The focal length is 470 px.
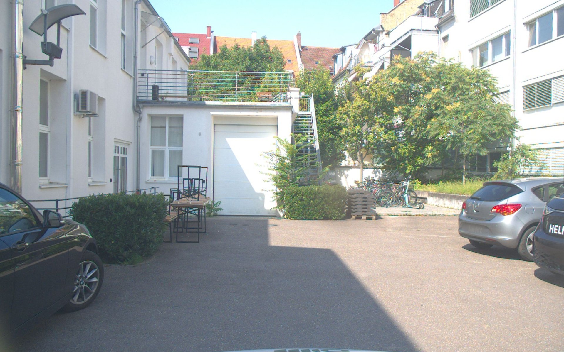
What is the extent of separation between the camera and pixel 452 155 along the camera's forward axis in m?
25.0

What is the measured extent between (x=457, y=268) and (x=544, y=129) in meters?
17.8

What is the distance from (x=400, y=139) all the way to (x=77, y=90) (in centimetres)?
1901

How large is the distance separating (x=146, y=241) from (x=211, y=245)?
1.99 m

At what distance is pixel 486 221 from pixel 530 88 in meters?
18.7

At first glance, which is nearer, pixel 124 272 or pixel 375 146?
pixel 124 272

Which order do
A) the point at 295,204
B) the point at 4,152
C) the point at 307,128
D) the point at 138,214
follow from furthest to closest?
the point at 307,128
the point at 295,204
the point at 4,152
the point at 138,214

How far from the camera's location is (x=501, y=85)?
25.9 metres

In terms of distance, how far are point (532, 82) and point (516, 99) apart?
131cm

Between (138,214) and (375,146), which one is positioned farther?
(375,146)

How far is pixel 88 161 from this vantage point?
12786 mm

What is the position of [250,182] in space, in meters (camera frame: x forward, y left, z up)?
(18.33, 1.39, -0.36)

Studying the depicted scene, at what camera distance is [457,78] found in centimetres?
2400

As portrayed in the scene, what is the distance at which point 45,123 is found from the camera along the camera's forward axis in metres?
11.4

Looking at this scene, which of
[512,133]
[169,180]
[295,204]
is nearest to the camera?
[295,204]

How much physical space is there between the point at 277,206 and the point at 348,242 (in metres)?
6.66

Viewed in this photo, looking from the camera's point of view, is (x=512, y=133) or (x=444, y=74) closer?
(x=512, y=133)

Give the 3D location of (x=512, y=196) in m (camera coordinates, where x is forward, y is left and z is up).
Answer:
(8.80, -4.20, -0.41)

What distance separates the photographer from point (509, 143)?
2517cm

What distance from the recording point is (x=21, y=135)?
8.92m

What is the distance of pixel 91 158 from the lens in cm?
1412

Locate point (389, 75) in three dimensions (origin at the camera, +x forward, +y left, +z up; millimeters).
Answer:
(25446, -5491, 5017)

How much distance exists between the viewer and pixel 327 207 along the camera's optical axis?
1571 centimetres
